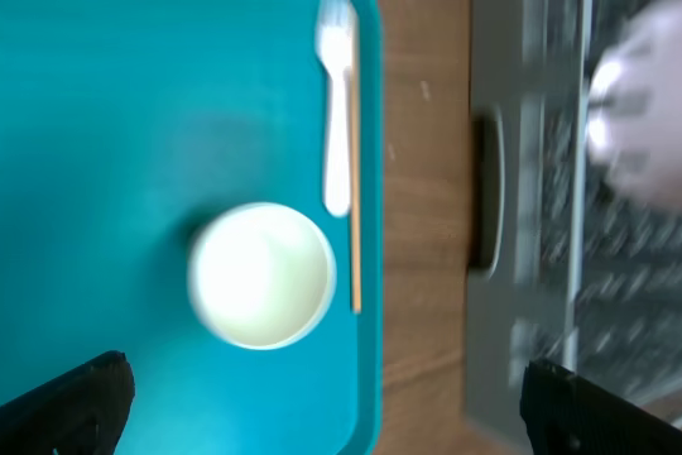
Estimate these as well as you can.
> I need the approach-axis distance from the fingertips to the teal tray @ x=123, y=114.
Something like 188mm.
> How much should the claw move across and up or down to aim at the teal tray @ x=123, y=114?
Jog 128mm to the left and 24mm up.
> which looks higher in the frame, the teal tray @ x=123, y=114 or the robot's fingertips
The teal tray @ x=123, y=114 is higher in the frame.
